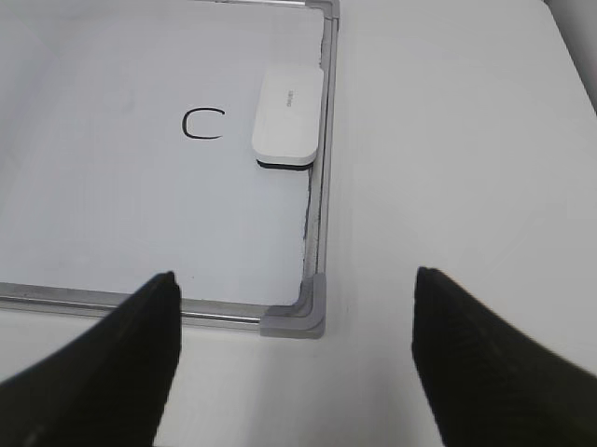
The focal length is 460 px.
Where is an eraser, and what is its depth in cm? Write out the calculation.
Position in the image: (290, 114)
Edges: (256, 110), (320, 115)
Span in the image = sqrt((320 - 256)**2 + (115 - 110)**2) = 64 px
True span ~ 6.1 cm
Depth = focal length * true span / span in the image = 460 * 6.1 / 64 = 43.8 cm
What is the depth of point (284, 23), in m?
0.570
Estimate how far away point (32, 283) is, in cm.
35.1
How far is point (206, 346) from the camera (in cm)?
33.0
